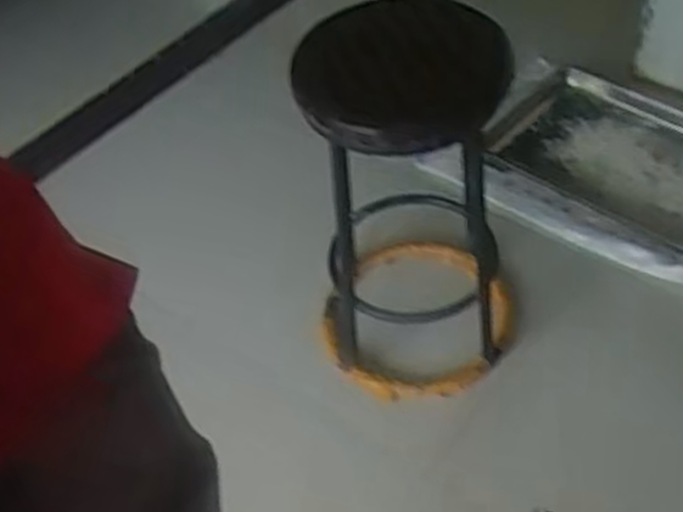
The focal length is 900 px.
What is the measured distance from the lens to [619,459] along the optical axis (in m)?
1.984

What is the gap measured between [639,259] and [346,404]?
68.1cm

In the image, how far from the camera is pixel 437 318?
63.58 inches

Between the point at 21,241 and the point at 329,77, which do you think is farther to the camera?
the point at 329,77

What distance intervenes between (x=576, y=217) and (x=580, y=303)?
0.197m

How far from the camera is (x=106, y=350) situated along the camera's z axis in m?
0.411

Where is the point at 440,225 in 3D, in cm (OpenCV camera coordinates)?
(20.2, -6.2, 182.0)

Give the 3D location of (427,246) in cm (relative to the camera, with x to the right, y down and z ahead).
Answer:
(18.7, -2.1, 192.2)

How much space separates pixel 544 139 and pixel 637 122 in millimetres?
236

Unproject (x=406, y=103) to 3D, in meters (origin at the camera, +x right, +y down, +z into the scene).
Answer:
(0.105, -0.244, 1.453)

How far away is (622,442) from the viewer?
1971mm

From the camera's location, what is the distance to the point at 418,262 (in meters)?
1.911

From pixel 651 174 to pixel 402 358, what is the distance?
0.790 meters

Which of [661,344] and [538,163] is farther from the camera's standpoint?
[538,163]

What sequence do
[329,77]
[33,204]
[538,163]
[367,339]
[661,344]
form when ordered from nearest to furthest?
1. [33,204]
2. [329,77]
3. [367,339]
4. [661,344]
5. [538,163]

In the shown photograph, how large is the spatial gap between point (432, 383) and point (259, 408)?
0.392m

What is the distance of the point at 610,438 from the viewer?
1.989 meters

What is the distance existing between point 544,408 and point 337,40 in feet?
3.447

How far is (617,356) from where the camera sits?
196.2 centimetres

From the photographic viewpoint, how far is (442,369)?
5.465 feet

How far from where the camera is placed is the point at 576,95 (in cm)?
225.6

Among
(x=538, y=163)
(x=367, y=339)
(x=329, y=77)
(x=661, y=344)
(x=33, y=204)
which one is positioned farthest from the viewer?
(x=538, y=163)
